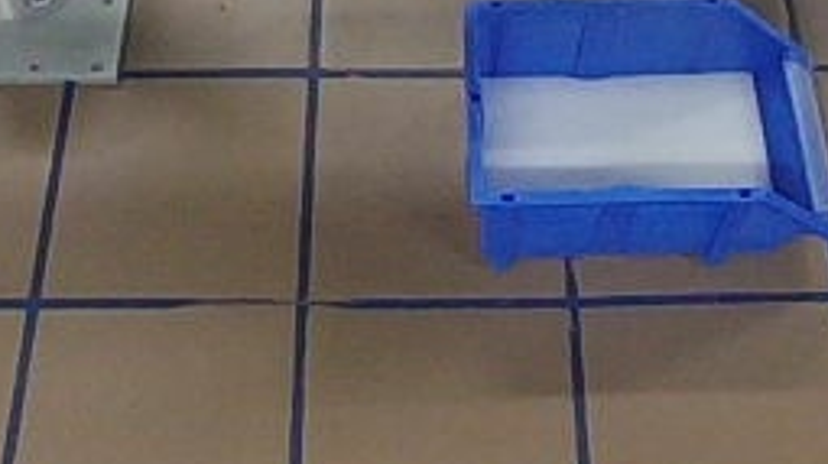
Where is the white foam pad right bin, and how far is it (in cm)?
(543, 131), 111.4 cm
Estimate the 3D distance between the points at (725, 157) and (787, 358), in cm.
18.7
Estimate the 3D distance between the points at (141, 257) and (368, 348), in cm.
22.5
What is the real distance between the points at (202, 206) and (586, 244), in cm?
35.4
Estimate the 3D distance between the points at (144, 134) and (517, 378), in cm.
42.4
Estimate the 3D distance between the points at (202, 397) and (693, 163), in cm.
48.1
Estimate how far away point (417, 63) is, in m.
1.189
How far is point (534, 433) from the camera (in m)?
1.004
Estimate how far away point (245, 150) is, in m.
1.143
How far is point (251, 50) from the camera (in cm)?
119.7
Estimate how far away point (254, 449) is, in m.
1.000
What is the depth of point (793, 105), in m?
1.093
